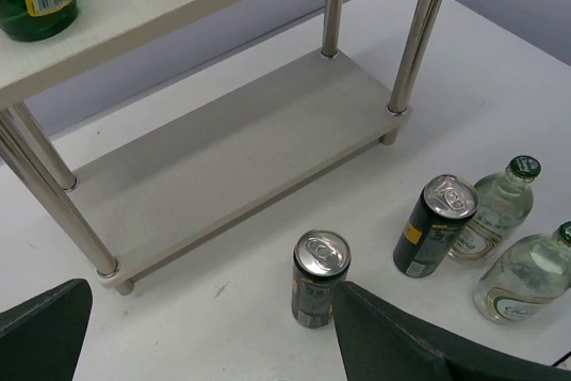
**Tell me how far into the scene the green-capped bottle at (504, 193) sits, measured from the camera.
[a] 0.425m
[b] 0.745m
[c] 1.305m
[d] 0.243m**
[a] 0.425m

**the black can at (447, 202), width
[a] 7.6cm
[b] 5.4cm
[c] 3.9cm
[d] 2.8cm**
[b] 5.4cm

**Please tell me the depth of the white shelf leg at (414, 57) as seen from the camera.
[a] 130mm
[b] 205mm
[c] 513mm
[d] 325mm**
[c] 513mm

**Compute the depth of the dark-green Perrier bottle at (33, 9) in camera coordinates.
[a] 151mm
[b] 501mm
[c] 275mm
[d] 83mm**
[c] 275mm

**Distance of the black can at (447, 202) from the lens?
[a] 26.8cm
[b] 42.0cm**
[b] 42.0cm

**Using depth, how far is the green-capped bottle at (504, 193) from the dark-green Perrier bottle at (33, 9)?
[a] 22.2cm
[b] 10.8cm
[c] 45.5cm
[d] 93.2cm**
[c] 45.5cm

